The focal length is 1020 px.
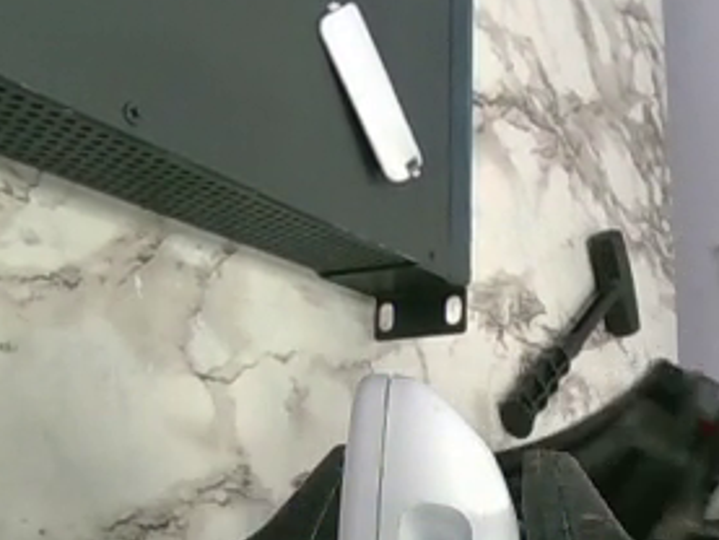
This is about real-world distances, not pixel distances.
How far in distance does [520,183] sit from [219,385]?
0.287 metres

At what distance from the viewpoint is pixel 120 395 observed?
31.2 cm

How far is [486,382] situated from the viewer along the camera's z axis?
0.520 metres

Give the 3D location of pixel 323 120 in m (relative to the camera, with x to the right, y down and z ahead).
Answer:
(-0.011, -0.048, 0.339)

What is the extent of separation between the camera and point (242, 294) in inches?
14.30

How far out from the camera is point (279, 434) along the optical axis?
371 millimetres

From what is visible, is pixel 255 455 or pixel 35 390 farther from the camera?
pixel 255 455

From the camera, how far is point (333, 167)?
0.340m

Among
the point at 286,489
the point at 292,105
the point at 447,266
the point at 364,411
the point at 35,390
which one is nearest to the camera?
the point at 364,411

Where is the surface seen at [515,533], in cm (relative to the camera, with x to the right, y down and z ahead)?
(1.6, 2.8, 10.4)

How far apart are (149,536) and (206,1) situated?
157mm

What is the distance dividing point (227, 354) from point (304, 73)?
0.097 meters

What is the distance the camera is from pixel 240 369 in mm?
359

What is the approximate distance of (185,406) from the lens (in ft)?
1.093

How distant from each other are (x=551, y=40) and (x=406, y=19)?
0.285 metres

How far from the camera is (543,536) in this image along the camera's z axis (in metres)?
0.105

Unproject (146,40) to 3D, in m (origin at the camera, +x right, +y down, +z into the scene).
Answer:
(-0.053, -0.058, 0.274)

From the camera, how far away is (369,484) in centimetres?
10.1

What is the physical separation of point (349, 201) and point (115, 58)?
0.104 meters

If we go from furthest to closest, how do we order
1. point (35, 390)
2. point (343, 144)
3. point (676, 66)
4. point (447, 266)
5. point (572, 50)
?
1. point (676, 66)
2. point (572, 50)
3. point (447, 266)
4. point (343, 144)
5. point (35, 390)

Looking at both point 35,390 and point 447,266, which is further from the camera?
point 447,266

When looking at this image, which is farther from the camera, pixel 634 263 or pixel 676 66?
pixel 676 66

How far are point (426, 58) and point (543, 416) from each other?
0.837 feet
